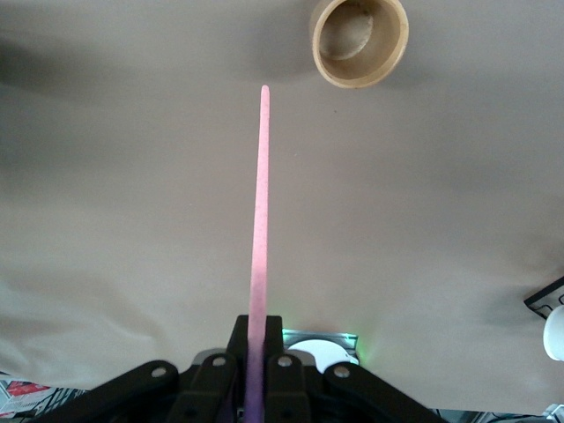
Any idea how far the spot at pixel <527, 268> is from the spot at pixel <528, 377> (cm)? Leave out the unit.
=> 35.4
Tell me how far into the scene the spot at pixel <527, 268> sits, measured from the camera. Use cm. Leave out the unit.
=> 59.4
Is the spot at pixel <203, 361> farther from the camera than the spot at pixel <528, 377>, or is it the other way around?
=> spot at pixel <528, 377>
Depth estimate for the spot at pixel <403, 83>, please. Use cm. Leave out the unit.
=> 43.3
